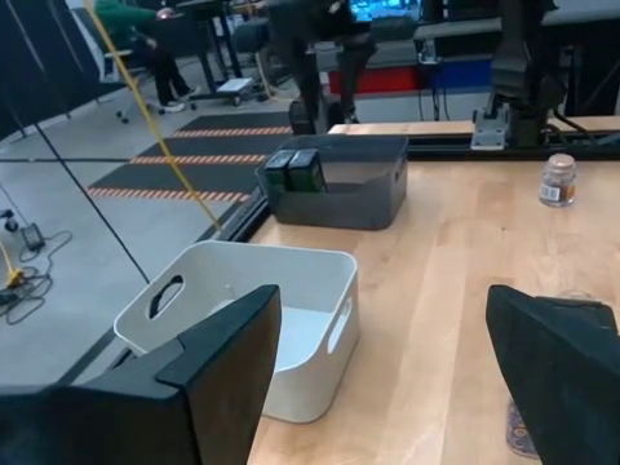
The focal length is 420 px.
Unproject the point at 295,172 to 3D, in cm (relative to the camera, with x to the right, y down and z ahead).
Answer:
(-1.9, -8.1, 56.8)

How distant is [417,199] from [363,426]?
356 mm

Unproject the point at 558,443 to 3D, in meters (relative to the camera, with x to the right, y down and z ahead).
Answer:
(0.047, 0.040, 0.074)

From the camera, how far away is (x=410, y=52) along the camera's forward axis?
2104 mm

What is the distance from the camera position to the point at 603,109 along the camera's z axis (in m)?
0.810

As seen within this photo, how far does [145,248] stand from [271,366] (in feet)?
8.142

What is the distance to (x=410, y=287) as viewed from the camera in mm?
450

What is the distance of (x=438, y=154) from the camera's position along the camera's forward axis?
685mm

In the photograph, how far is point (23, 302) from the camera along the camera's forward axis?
2.191 metres

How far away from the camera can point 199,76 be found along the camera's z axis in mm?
5404

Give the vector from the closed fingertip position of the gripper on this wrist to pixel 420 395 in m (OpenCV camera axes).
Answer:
(0.073, 0.116, 0.231)

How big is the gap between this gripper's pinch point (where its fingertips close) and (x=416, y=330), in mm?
311

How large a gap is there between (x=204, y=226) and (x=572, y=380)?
8.228 ft

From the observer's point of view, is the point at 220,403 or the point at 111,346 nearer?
the point at 220,403

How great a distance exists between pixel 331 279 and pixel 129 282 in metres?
1.985

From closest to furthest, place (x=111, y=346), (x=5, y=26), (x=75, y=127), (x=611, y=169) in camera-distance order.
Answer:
(x=611, y=169), (x=111, y=346), (x=5, y=26), (x=75, y=127)

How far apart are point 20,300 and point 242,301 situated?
2.577 metres

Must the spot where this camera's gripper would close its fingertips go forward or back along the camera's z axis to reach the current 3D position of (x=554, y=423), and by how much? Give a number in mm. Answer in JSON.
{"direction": "back", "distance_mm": 33}

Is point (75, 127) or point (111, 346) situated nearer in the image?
point (111, 346)

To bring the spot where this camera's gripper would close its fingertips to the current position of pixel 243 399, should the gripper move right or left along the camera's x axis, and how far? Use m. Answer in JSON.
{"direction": "left", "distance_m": 0.032}

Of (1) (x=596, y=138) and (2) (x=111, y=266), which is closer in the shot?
(1) (x=596, y=138)

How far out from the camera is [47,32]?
486.7 centimetres

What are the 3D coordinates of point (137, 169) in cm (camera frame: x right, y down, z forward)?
(-138.2, -50.5, 349.2)

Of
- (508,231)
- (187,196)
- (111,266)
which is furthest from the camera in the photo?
(187,196)

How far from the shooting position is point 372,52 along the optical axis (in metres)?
0.409

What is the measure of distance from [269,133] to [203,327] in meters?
3.686

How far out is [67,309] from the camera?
206.3 centimetres
